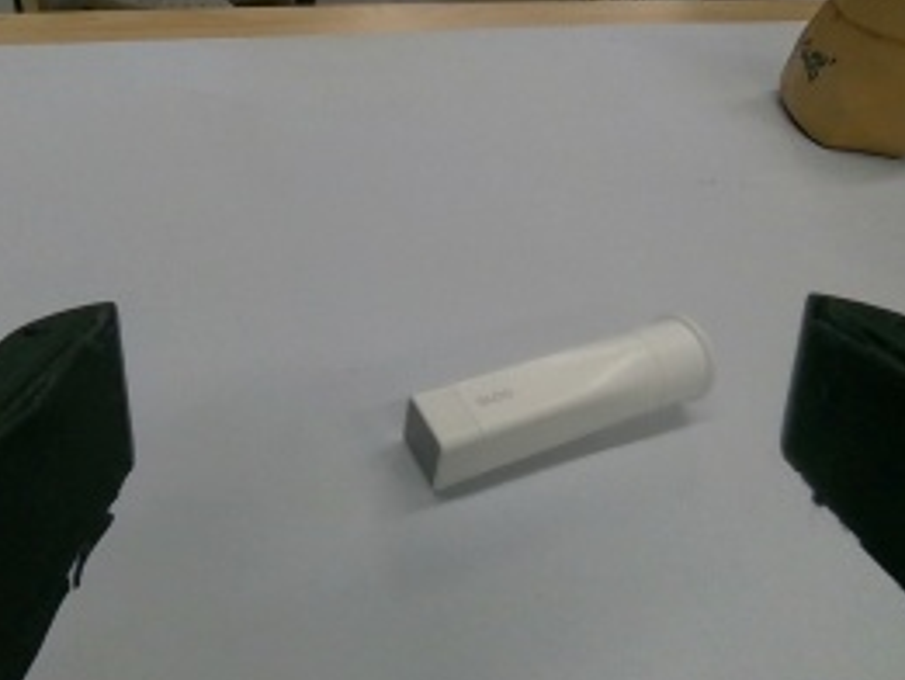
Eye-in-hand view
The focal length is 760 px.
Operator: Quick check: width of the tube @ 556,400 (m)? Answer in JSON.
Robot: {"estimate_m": 0.023}
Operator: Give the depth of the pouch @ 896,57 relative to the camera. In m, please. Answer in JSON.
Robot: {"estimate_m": 0.340}
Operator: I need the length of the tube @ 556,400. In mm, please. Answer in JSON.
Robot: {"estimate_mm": 90}
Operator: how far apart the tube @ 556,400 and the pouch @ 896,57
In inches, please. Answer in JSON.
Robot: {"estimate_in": 10.6}
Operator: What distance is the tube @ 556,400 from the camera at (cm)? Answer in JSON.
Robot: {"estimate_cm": 20.1}
